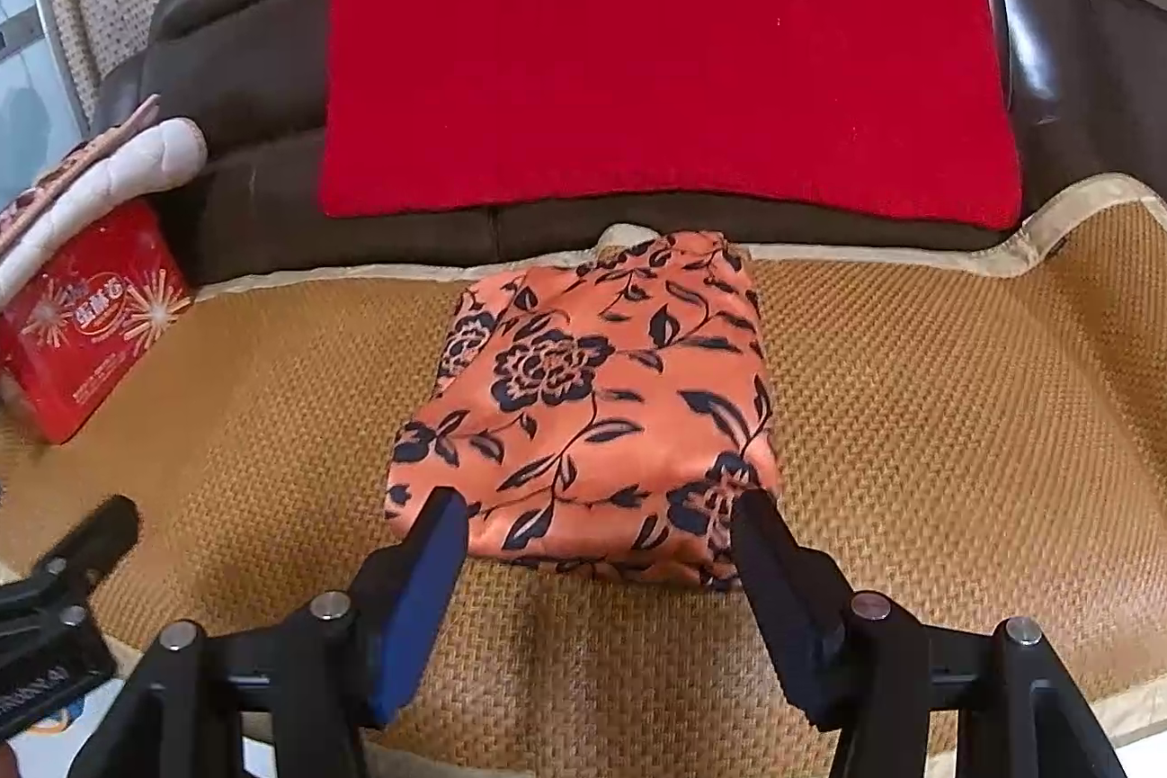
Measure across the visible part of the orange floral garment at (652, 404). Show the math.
Physical size ≈ 22.0 cm
Edge pixels: (435, 375), (772, 420)
Apparent size = sqrt((772 - 435)^2 + (420 - 375)^2) = 340 px
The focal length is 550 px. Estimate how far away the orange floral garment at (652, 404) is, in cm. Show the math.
Distance from the camera = focal length * physical size / apparent size = 550 * 22.0 / 340 = 35.6 cm
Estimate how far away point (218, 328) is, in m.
0.56
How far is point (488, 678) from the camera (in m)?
0.28
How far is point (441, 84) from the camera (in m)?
0.58
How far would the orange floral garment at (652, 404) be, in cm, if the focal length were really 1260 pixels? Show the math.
Distance from the camera = focal length * physical size / apparent size = 1260 * 22.0 / 340 = 81.5 cm
